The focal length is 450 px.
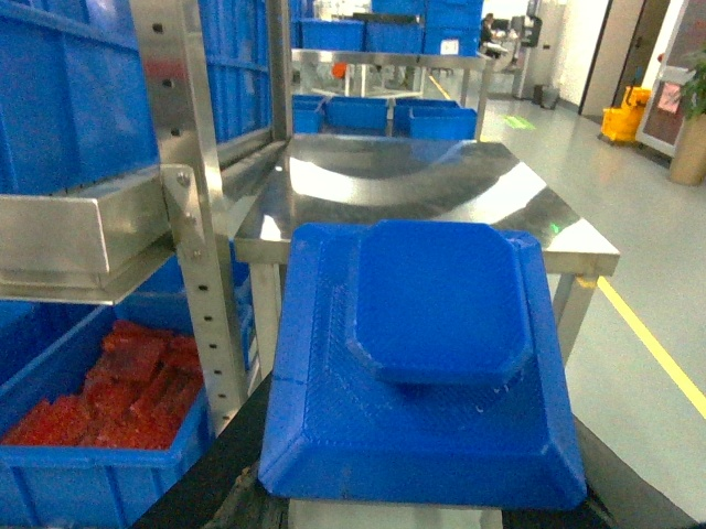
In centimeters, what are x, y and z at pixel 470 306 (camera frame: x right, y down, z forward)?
(1.5, 0.5, 6.3)

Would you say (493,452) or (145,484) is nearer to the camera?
(493,452)

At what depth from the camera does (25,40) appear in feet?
1.357

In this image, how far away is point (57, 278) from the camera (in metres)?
0.416

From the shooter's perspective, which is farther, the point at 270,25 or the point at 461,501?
the point at 270,25

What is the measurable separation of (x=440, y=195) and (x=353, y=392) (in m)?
0.780

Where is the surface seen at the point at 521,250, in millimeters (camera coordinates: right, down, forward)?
(25, -4, 72)

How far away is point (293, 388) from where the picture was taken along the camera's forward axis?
0.064m

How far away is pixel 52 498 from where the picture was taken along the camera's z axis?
0.666 meters

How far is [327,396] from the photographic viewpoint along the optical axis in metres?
0.063

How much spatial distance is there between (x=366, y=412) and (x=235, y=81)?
3.249 feet

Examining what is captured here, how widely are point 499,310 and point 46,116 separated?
533mm

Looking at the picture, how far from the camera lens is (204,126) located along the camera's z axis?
490mm

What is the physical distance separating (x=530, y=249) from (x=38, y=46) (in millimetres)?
535

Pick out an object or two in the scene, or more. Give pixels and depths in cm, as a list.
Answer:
- lowest crate (67, 484): 65.3 cm

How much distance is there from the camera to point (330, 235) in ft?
0.247

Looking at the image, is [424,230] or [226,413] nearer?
[424,230]

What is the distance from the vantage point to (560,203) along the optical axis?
31.09 inches
